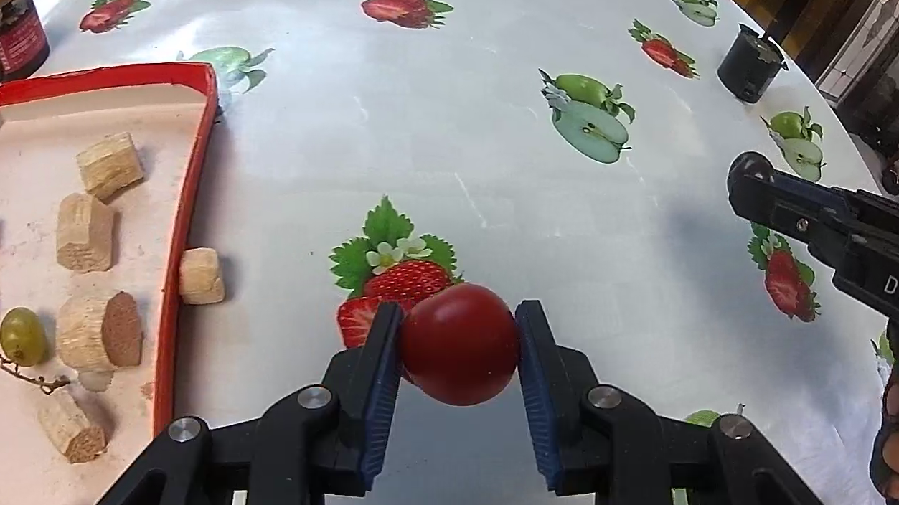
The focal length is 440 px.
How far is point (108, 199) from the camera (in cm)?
18.1
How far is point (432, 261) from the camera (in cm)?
20.9
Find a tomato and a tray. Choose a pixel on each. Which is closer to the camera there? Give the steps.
Tomato: at (458, 339), depth ≈ 10.3 cm
Tray: at (143, 103), depth ≈ 21.9 cm
Comparison: 10.3 < 21.9
Answer: tomato
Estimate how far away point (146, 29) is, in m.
0.27
